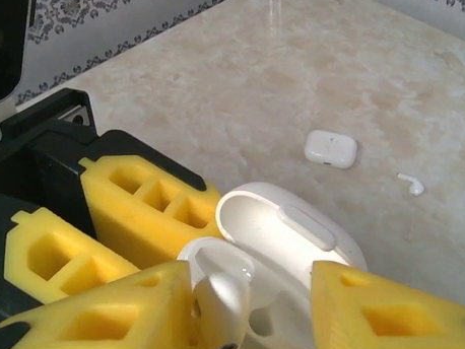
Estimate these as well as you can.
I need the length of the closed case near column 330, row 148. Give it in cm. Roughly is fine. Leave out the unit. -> 6
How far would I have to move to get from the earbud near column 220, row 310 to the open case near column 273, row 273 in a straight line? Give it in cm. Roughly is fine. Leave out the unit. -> 2
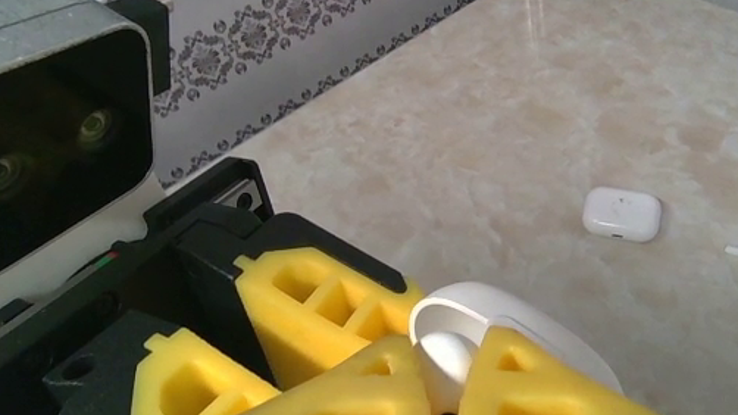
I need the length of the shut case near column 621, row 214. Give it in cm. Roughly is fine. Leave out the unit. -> 6
